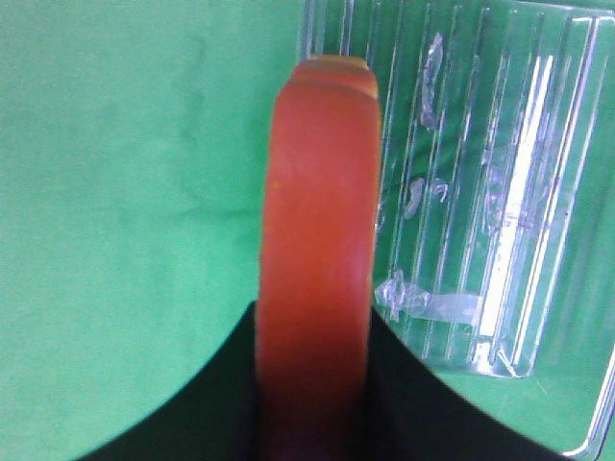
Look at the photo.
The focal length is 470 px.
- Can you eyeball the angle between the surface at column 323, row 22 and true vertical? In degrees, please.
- 90°
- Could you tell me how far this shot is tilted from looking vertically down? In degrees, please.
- 19°
